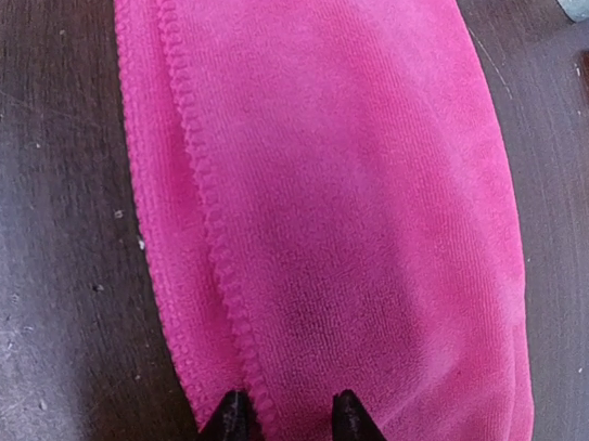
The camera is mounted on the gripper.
For the spot at (101, 148) and the spot at (415, 355), which is farther from the camera? Answer in a sentence.
Ranking the spot at (101, 148) and the spot at (415, 355) by depth, the farther comes out as the spot at (415, 355).
Give me the depth of the spot at (560, 323). (Unit: mm) Answer in a sentence.
The camera sees the spot at (560, 323) at a depth of 182 millimetres.
Please identify which of the spot at (458, 73) and the spot at (562, 117) is nearest the camera. Answer in a sentence.
Measured from the camera, the closer of the spot at (458, 73) and the spot at (562, 117) is the spot at (458, 73).
How far from the camera would you say the spot at (410, 88) is, in mm? Answer in a sentence.
The camera sees the spot at (410, 88) at a depth of 120 millimetres.
